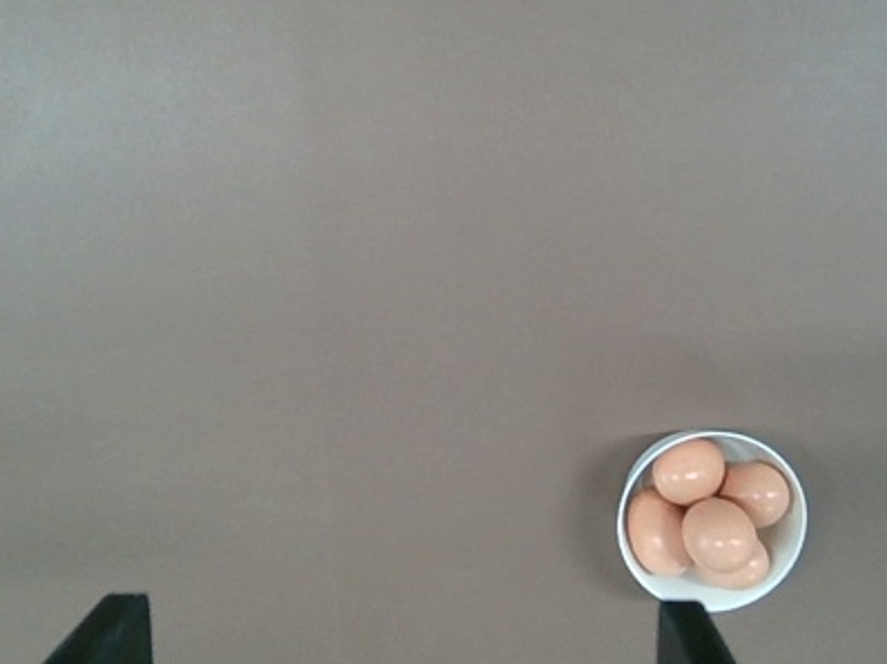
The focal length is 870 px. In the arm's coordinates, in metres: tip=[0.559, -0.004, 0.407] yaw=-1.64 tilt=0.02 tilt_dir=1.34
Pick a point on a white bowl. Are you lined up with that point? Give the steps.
White bowl: pixel (783, 540)
Where the gripper would land: (460, 325)
Offset right in the picture: about 0.203 m
Offset up in the picture: about -0.134 m
Picture right, in the arm's axes = (cos(yaw), sin(yaw)) = (cos(-1.64), sin(-1.64)) = (-0.069, -0.998)
Picture up, in the arm's axes = (-sin(yaw), cos(yaw)) = (0.998, -0.069)
Move = offset right * picture right + offset up * picture up = 0.203 * (-0.069, -0.998) + (-0.134) * (0.998, -0.069) = (-0.148, -0.193) m
Target = tip + move = (0.559, -0.004) + (-0.148, -0.193) = (0.411, -0.197) m
Distance to move = sqrt((-0.148)^2 + (-0.193)^2) = 0.243 m
Lined up (within 0.02 m)? 0.243 >= 0.02, so no
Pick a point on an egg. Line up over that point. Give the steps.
Egg: pixel (689, 473)
Where the gripper would land: (460, 325)
Offset right in the picture: about 0.140 m
Offset up in the picture: about -0.088 m
Picture right, in the arm's axes = (cos(yaw), sin(yaw)) = (cos(-1.64), sin(-1.64)) = (-0.069, -0.998)
Picture up, in the arm's axes = (-sin(yaw), cos(yaw)) = (0.998, -0.069)
Move = offset right * picture right + offset up * picture up = 0.140 * (-0.069, -0.998) + (-0.088) * (0.998, -0.069) = (-0.097, -0.134) m
Target = tip + move = (0.559, -0.004) + (-0.097, -0.134) = (0.462, -0.138) m
Distance to move = sqrt((-0.097)^2 + (-0.134)^2) = 0.165 m
Lined up to begin with (within 0.02 m)? 0.165 >= 0.02, so no
